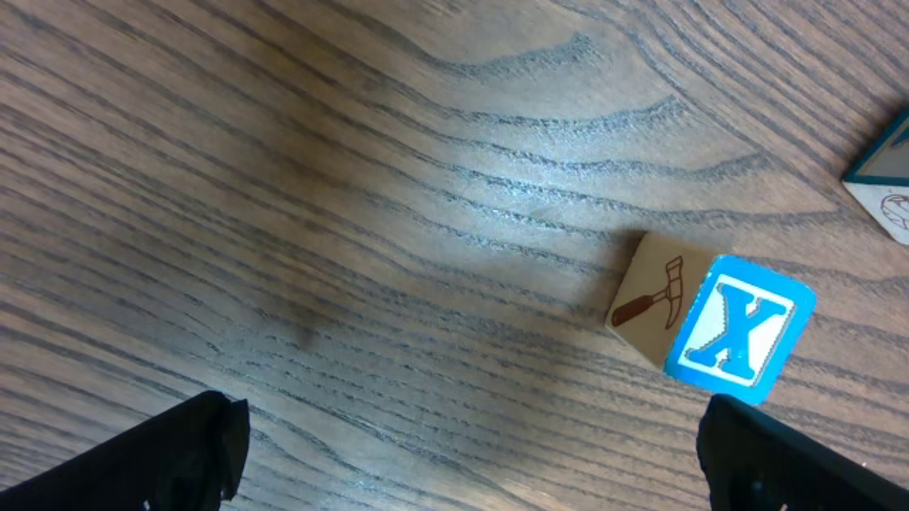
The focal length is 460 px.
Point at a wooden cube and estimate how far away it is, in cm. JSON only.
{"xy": [708, 311], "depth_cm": 10.4}
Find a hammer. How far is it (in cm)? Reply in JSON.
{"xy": [635, 307], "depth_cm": 12.3}
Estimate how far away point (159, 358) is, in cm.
12.1
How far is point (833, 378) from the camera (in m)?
0.15
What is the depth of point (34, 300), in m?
0.11
